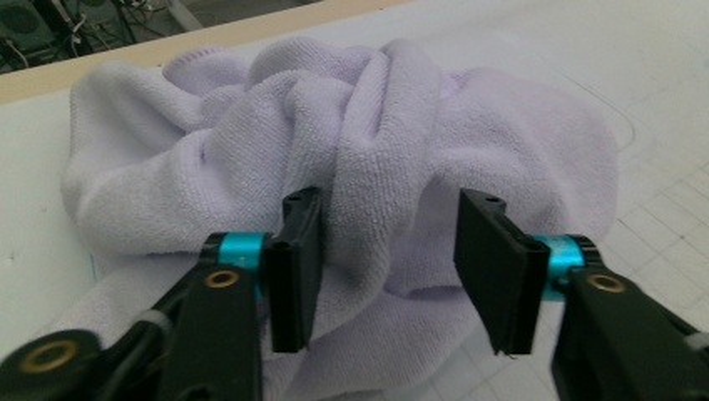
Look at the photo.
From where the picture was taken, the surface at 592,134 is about 14.8 cm away.
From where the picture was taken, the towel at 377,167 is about 10.7 cm away.
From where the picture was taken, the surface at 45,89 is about 27.3 cm away.
